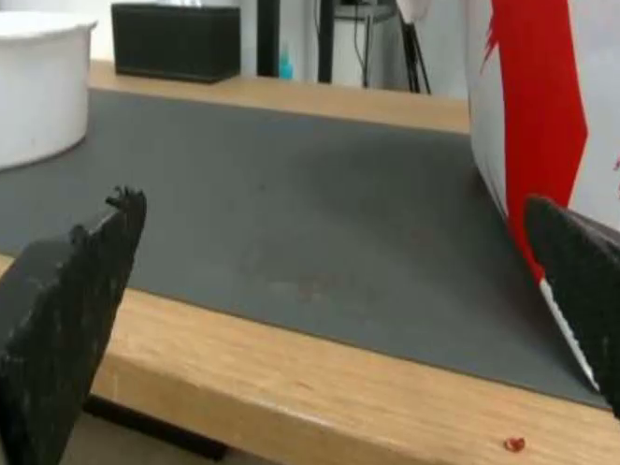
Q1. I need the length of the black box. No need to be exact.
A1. 23 centimeters

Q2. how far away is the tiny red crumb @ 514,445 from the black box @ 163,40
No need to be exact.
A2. 75 centimeters

